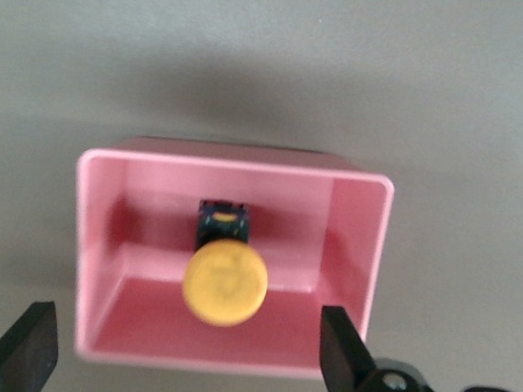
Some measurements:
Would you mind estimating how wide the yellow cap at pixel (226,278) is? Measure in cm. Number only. 3.8
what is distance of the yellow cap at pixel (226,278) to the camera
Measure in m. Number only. 0.204
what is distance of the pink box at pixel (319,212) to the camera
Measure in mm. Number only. 281
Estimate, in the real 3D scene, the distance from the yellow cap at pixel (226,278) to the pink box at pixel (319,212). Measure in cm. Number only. 9.9
